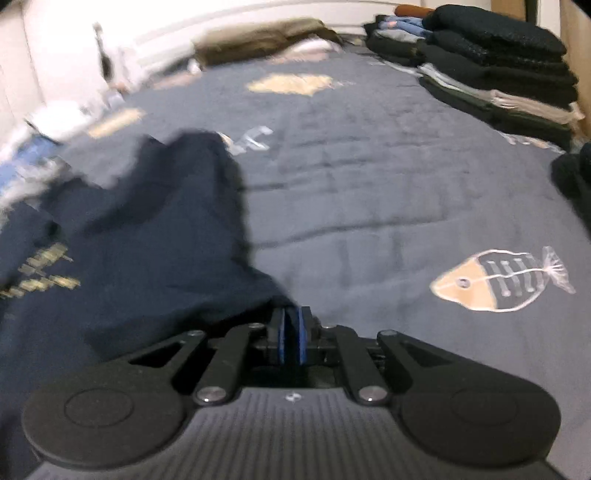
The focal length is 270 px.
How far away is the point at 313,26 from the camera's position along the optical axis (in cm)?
103.7

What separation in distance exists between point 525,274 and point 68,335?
13.53 inches

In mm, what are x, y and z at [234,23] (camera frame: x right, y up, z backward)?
(-325, 1262, -1131)

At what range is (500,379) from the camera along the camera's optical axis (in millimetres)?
51

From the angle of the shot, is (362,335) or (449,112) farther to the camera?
(449,112)

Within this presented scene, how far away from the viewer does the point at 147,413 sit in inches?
1.83

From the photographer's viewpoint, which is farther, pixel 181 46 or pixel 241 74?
pixel 181 46

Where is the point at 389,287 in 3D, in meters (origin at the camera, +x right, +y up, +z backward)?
(0.065, -0.026, -0.176)

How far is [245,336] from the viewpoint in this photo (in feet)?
0.30

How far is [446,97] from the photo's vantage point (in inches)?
17.34

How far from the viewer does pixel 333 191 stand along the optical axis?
0.26 meters

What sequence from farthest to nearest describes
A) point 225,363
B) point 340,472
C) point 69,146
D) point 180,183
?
point 69,146 > point 180,183 > point 225,363 > point 340,472

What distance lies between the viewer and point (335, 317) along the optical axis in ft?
0.55

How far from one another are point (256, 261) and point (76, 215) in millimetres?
251

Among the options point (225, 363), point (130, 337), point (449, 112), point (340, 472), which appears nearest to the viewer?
point (340, 472)

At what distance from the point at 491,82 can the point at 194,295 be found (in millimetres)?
507

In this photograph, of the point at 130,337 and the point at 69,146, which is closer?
the point at 130,337

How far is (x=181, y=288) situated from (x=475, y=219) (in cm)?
23.9

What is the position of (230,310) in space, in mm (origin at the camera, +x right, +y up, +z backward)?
(-33, -33, -140)

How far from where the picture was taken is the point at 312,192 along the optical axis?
0.862 ft

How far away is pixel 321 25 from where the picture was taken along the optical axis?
1.06 meters

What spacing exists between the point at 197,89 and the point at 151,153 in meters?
0.65

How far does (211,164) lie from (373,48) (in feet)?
3.23
